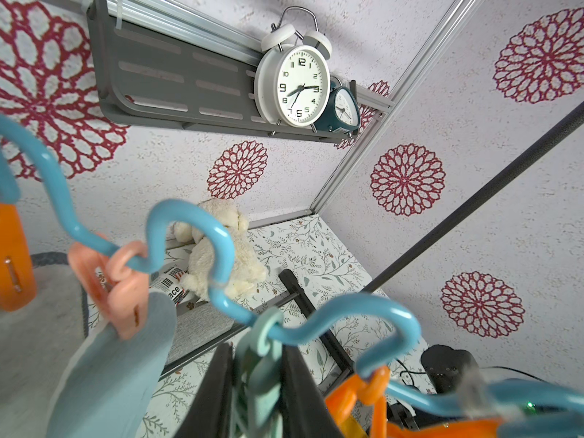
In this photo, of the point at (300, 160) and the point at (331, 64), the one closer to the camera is the point at (331, 64).
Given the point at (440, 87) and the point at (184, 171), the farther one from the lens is the point at (440, 87).
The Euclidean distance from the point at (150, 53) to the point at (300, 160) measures 53 cm.
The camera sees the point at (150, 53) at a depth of 26 cm.
